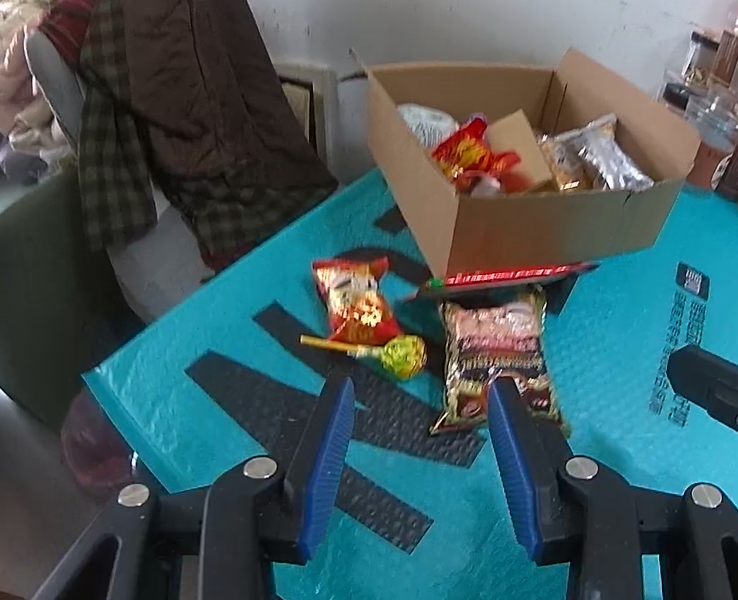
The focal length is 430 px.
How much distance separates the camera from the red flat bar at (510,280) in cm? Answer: 26.3 centimetres
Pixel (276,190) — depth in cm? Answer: 82.3 centimetres
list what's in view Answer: open cardboard box, snack packets, lollipop, gripper fingers, draped clothes, jars
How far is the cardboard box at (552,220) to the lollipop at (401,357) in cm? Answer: 14.0 centimetres
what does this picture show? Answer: A two-fingered gripper is over a teal surface with snack packets and a lollipop in front of an open cardboard box of more packets.
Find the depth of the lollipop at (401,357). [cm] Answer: 25.5 centimetres
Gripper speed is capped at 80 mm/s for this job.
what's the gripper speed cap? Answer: 80 mm/s
